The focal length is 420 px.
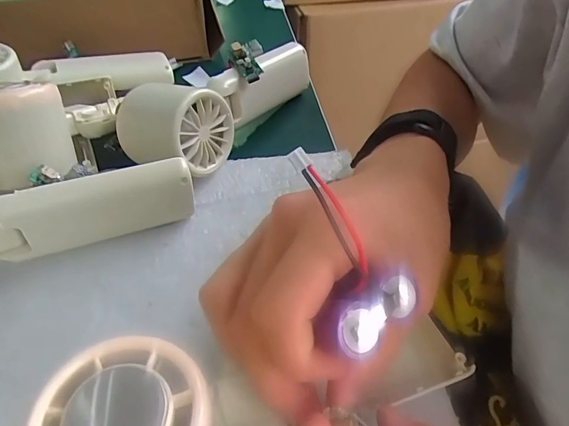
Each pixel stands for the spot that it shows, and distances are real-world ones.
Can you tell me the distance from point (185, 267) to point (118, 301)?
0.038m

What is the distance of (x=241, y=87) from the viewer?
29.7 centimetres

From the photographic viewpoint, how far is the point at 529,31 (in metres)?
0.263

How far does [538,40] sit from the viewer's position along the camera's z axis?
264mm

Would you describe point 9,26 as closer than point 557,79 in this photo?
No

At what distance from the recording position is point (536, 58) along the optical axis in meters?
0.271

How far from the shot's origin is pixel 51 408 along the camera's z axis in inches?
5.22

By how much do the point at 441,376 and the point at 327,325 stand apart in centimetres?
8.2

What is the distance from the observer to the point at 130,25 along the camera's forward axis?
0.362 meters

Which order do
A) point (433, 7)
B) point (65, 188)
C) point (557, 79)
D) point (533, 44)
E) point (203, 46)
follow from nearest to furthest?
point (65, 188)
point (557, 79)
point (533, 44)
point (203, 46)
point (433, 7)

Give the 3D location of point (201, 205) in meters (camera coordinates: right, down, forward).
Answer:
(-0.052, -0.005, 0.266)

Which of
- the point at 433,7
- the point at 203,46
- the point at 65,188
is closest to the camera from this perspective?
the point at 65,188

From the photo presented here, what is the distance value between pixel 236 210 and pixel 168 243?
0.046 m

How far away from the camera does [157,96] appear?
0.264 m

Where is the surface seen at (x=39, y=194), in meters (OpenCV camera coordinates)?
(-0.123, -0.009, 0.212)

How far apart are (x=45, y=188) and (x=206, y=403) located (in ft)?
0.465

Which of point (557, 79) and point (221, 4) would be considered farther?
point (221, 4)

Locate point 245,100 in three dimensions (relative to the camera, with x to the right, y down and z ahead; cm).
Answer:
(-2.8, -8.0, 30.1)

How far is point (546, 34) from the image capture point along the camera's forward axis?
260mm

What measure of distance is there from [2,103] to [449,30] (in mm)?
313

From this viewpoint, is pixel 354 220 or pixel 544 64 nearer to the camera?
pixel 354 220

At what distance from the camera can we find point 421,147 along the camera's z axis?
22.5 centimetres

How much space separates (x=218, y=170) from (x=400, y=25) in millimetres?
539
